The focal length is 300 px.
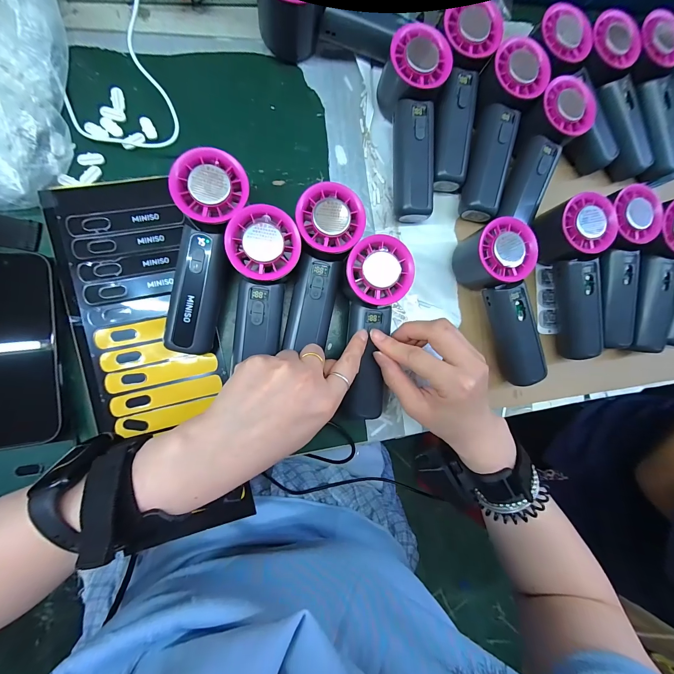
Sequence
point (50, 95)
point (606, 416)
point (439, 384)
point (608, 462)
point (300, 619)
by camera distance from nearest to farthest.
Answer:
point (300, 619) → point (439, 384) → point (50, 95) → point (608, 462) → point (606, 416)

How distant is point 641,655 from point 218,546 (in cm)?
36.3

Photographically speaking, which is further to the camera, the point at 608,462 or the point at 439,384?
the point at 608,462

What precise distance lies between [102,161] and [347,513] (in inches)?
16.66

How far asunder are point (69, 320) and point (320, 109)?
0.989ft

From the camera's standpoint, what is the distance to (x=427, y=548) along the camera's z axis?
1139 millimetres

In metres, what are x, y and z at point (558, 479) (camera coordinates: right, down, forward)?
(0.365, 0.234, 0.490)

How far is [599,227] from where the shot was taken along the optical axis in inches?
10.95

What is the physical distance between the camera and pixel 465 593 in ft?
3.419

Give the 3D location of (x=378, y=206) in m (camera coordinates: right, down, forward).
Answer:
(0.042, -0.134, 0.305)

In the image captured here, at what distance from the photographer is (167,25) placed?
27.8 centimetres

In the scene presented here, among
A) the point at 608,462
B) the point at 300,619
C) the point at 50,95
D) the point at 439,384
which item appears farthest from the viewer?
the point at 608,462

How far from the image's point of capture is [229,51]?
287 millimetres

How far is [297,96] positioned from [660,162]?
404mm

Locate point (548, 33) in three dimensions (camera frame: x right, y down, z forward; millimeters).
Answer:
(203, -291, 286)

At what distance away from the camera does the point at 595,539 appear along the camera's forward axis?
0.440m

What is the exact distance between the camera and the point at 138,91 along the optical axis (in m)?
0.270

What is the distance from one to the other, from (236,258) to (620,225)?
360 millimetres

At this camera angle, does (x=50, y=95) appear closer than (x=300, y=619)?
No

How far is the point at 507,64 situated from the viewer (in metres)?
0.277

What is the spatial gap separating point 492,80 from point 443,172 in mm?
93

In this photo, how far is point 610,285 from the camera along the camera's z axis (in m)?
0.307

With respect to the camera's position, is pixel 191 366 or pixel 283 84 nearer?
pixel 191 366
